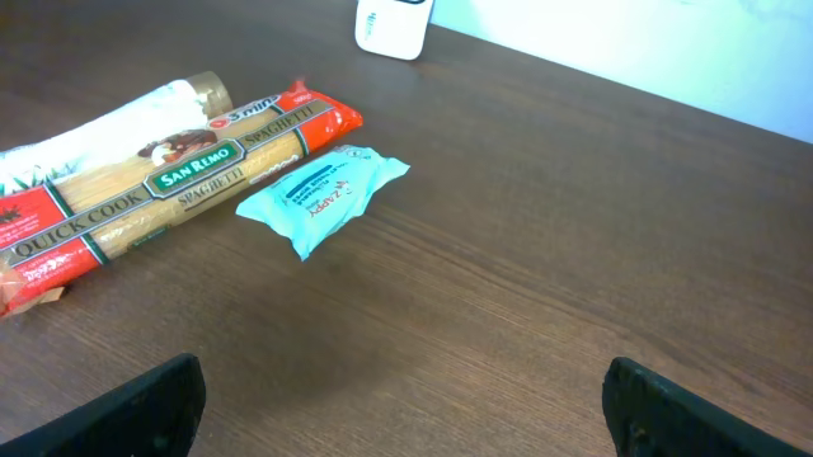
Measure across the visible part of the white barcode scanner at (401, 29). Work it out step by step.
Real size: about 9.1 cm
Endpoints: (356, 29), (426, 29)
Apparent size = 426 - 356 = 70 px
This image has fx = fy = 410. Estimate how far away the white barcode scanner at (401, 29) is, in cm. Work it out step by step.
Depth = focal length * real size / apparent size = 410 * 9.1 / 70 = 53.3 cm
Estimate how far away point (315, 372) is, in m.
0.27
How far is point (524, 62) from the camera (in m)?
0.59
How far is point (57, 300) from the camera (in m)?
0.28
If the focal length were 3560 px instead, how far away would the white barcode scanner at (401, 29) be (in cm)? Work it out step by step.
Depth = focal length * real size / apparent size = 3560 * 9.1 / 70 = 462.8 cm
